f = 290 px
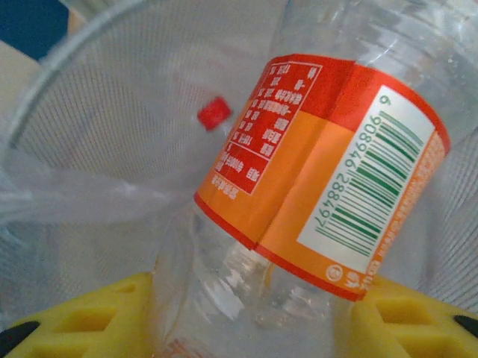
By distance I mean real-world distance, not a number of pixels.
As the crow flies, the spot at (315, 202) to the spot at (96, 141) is 17 cm.
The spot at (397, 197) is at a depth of 7 cm.
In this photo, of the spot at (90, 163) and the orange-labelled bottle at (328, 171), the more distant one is the spot at (90, 163).
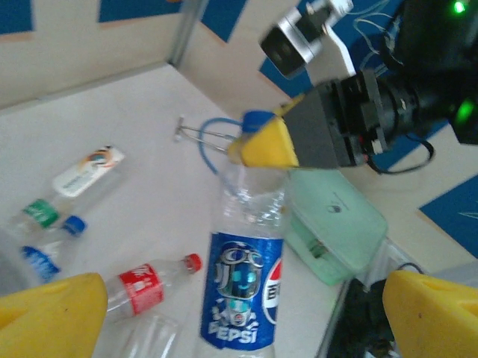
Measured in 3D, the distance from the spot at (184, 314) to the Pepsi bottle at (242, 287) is 31 cm.
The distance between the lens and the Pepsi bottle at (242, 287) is 20 cm.
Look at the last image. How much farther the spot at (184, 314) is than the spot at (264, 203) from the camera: 25 cm.
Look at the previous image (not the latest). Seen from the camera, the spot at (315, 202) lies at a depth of 6 cm.
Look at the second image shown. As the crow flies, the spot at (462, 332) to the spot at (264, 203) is 15 cm.
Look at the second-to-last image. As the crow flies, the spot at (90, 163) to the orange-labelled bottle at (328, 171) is 17 cm.
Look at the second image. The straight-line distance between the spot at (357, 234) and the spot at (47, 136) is 64 cm.
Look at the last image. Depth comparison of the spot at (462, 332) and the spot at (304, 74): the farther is the spot at (304, 74).
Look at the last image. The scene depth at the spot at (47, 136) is 53 cm.
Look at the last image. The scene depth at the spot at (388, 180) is 74 cm.
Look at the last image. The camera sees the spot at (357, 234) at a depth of 63 cm.
